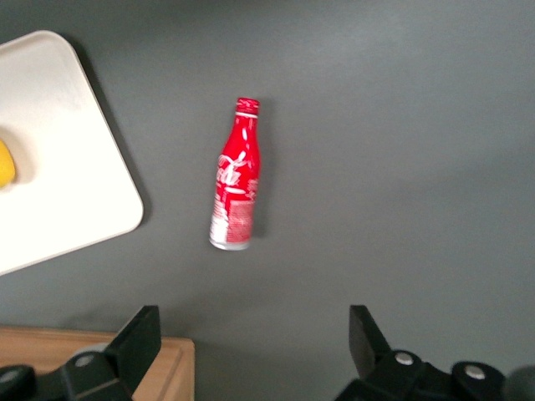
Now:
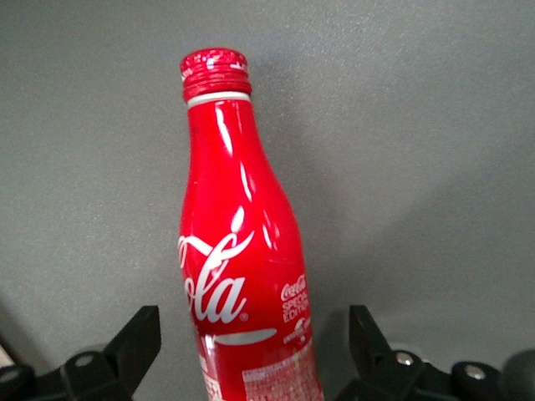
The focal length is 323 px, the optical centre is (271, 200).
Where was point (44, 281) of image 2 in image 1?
[153, 157]
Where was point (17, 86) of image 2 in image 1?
[164, 75]
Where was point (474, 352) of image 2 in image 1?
[309, 227]
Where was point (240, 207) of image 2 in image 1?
[243, 151]
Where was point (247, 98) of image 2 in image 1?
[256, 117]
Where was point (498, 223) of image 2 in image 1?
[331, 183]
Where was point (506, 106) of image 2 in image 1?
[346, 143]
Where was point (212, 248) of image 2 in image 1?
[232, 161]
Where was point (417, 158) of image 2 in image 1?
[310, 152]
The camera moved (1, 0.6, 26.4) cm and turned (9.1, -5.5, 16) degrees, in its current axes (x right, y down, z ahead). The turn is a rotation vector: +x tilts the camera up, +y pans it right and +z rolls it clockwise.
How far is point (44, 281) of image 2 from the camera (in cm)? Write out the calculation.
Same point in image 1: (153, 157)
Lens distortion: small
With the camera's turn undone = (153, 157) rotated by (-9.1, 5.5, -16) degrees = (187, 237)
Disparity in x = 187 - 44 = 143 px
Pixels from centre = 187 - 271 = -84 px
Depth = (focal length * move right - pixels from centre * move ahead) / disparity = (323 * 1 - (-84) * 26.4) / 143 = (323 - (-2217.6)) / 143 = 2540.6 / 143 = 17.8 cm
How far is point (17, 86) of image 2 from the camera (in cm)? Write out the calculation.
Same point in image 1: (164, 75)
Lens distortion: small
With the camera's turn undone = (164, 75) rotated by (-9.1, 5.5, -16) degrees = (179, 160)
Disparity in x = 179 - 17 = 162 px
Pixels from centre = 179 - 271 = -92 px
Depth = (focal length * move right - pixels from centre * move ahead) / disparity = (323 * 1 - (-92) * 26.4) / 162 = (323 - (-2428.8)) / 162 = 2751.8 / 162 = 17.0 cm
